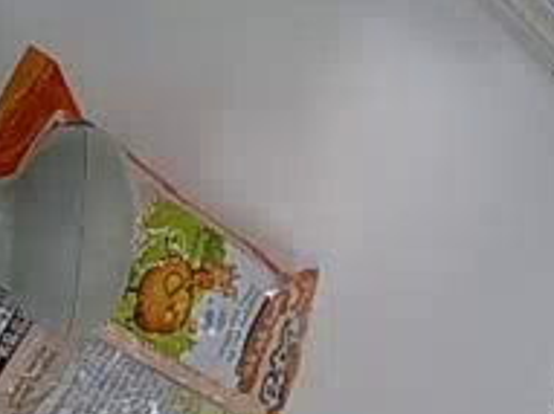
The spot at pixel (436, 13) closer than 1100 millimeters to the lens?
yes
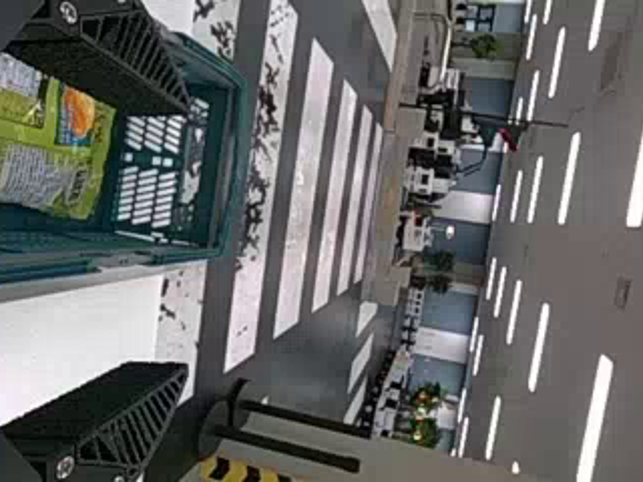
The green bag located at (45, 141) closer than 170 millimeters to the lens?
no
